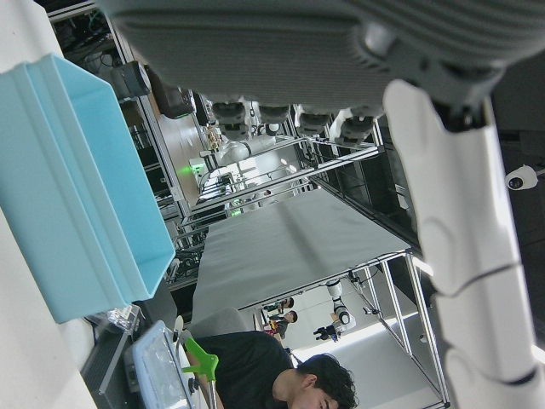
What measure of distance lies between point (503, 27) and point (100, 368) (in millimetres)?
702

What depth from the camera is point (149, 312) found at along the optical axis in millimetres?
931

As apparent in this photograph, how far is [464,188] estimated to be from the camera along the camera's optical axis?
3.22 inches

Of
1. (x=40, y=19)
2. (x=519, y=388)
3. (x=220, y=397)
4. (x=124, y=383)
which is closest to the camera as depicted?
(x=519, y=388)

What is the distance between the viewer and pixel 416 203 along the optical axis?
0.09 m

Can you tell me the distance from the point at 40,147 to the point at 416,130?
1.625 feet

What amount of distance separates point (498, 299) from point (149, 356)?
72.6cm

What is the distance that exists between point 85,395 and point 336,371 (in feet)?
3.86

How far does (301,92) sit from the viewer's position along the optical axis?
94mm

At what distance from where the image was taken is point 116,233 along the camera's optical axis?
491mm

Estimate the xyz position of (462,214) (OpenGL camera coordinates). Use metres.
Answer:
(0.041, -0.002, -0.085)

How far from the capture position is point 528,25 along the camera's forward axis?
6.1 cm

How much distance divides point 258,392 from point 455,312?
1.57 metres

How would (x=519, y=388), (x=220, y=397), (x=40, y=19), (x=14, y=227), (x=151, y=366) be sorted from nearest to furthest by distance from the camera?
(x=519, y=388)
(x=14, y=227)
(x=151, y=366)
(x=40, y=19)
(x=220, y=397)

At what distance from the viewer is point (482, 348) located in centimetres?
9.4

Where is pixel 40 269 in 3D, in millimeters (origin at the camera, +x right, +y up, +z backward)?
(-291, -83, -490)

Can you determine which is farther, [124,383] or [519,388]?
[124,383]

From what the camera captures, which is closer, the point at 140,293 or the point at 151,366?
the point at 140,293

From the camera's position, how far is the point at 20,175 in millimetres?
472

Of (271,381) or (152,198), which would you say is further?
(271,381)

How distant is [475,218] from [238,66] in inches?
2.41

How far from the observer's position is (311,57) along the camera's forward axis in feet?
0.27

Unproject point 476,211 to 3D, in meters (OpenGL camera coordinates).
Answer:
(0.043, -0.002, -0.084)
